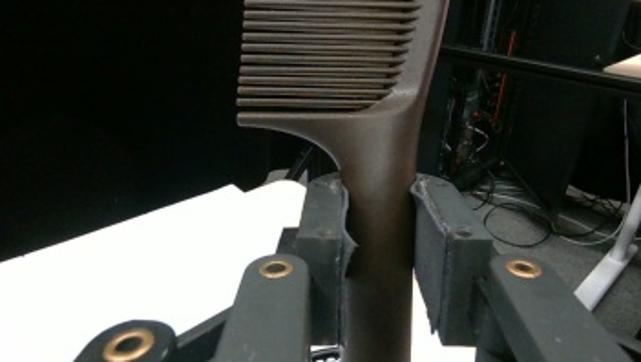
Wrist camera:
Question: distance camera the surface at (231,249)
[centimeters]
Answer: Its depth is about 44.0 cm.

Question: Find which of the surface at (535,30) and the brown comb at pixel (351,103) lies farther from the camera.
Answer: That's the surface at (535,30).

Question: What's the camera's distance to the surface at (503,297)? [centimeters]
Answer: 6.0 cm, roughly.

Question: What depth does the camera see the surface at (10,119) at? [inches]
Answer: It's about 21.9 in away.

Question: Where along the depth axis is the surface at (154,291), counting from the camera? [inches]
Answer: 15.2 in from the camera.

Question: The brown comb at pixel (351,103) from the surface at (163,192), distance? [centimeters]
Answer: About 69.5 cm, straight-line.

